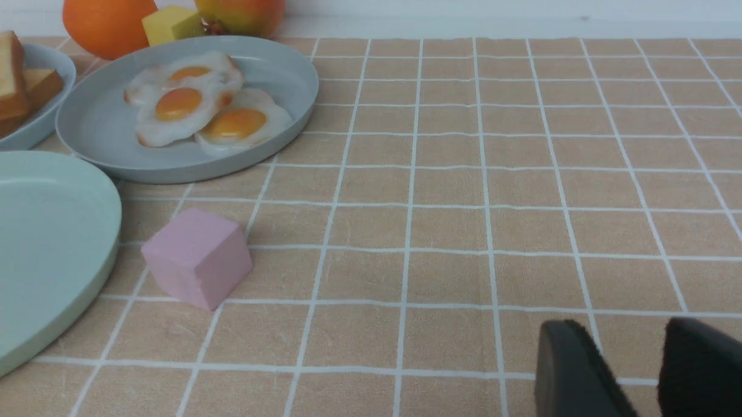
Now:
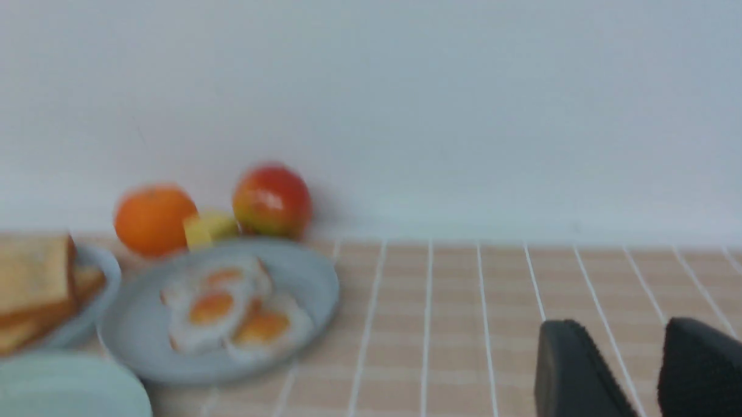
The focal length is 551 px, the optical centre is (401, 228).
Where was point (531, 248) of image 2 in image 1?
[532, 41]
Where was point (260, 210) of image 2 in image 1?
[227, 2]
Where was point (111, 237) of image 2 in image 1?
[63, 38]
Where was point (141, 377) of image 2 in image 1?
[108, 172]
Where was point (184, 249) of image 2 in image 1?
[145, 47]
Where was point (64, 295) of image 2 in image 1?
[14, 93]
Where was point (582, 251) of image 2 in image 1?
[588, 42]
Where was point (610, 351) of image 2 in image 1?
[612, 141]
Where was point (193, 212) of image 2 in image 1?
[153, 9]
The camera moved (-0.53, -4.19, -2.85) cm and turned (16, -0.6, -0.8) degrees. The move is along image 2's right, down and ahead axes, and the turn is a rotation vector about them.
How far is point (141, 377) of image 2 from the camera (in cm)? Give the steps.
In image 1: (108, 172)
Lens distortion: small
With the camera's turn undone = (108, 172) rotated by (-16, 0.6, 0.8) degrees = (112, 323)
Parallax in y = 323 - 377 = -54 px
Pixels from centre = 323 - 228 = 95 px
Depth = (focal length * move down - pixels from centre * move ahead) / parallax = (551 * (-4.19) - 95 * (-2.85)) / (-54) = (-2308.69 - (-270.75)) / (-54) = -2037.94 / (-54) = 37.7 cm
